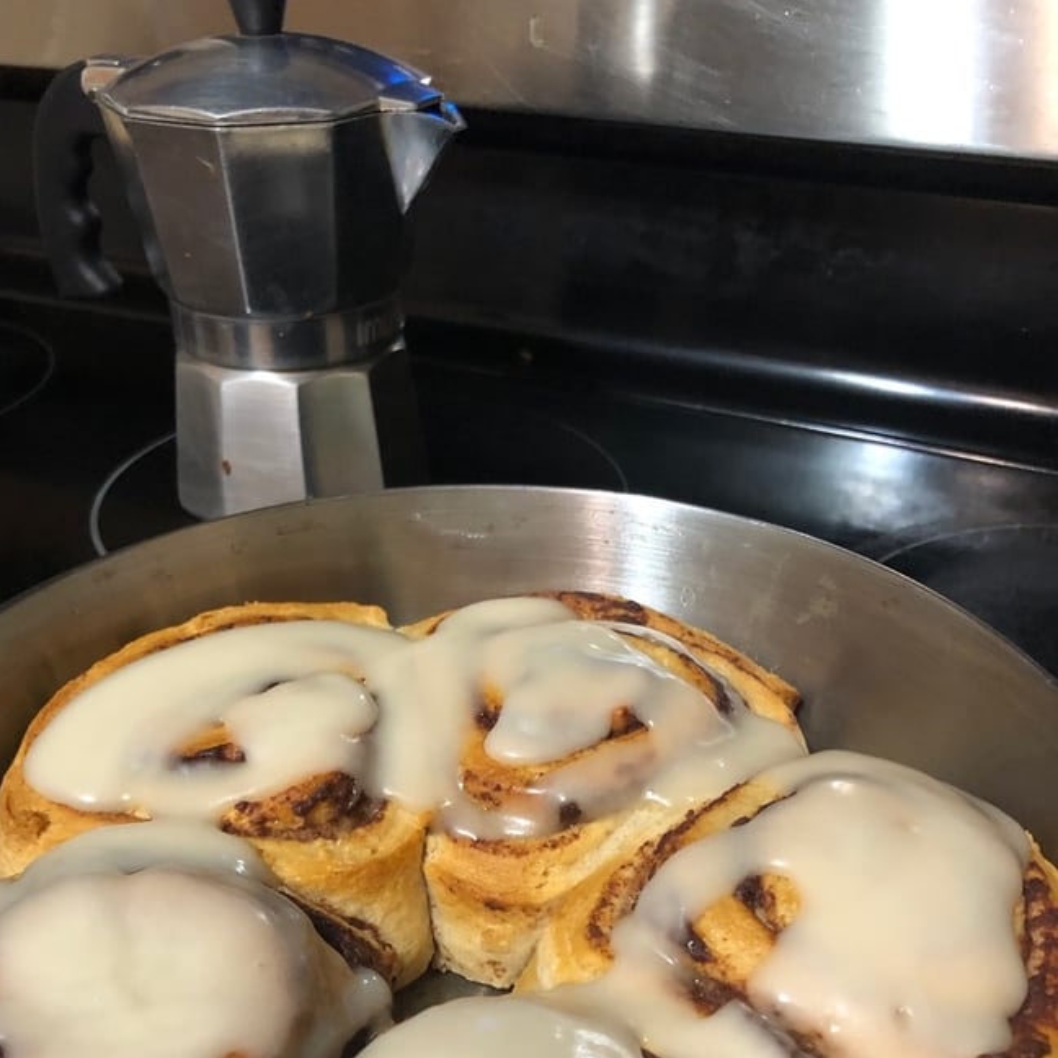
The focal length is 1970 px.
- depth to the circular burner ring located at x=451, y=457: 54.1 cm
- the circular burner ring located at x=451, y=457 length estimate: 14.0 cm
